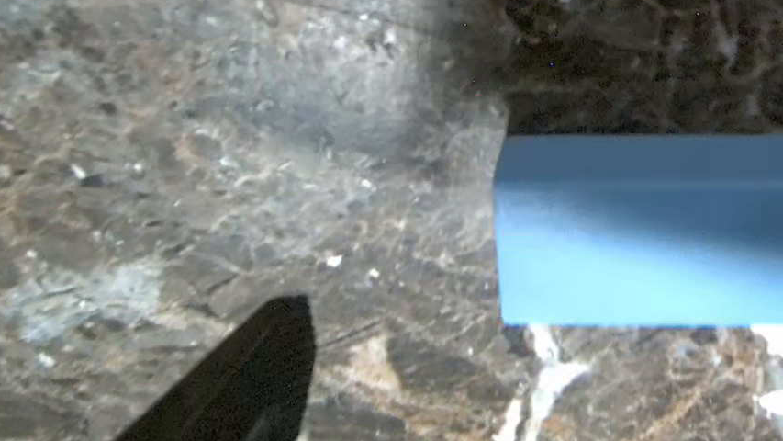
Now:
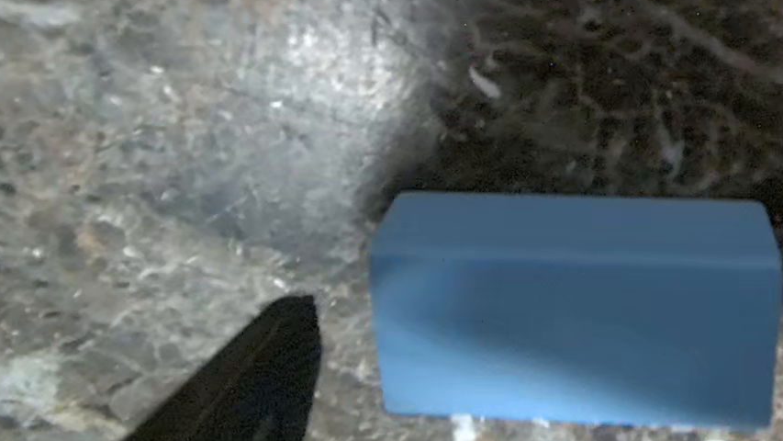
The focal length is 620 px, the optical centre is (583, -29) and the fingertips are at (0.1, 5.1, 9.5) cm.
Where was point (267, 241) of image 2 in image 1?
[355, 145]
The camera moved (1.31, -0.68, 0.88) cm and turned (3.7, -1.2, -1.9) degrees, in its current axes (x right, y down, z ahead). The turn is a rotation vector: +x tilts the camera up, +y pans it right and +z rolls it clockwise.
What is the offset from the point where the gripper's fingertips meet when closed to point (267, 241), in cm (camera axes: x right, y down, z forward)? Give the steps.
In image 1: (355, 145)
Lens distortion: small
With the camera's turn undone = (355, 145) rotated by (-3.7, 1.2, 1.9) degrees = (359, 180)
Parallax in x = 359 - 267 = 92 px
Pixels from centre = 359 - 583 = -224 px
Depth = (focal length * move right - pixels from centre * move ahead) / parallax = (620 * 1.31 - (-224) * 0.88) / 92 = (812.2 - (-197.12)) / 92 = 1009.32 / 92 = 11.0 cm
Right of the camera ~ -5.6 cm
Down from the camera ~ 4.4 cm
From the fingertips = (right, down, depth) - fingertips = (-5.6, 4.4, 11.0) - (0.1, 5.1, 9.5) = (-5.7, -0.7, 1.5) cm
Would the fingertips close on that exact spot? no
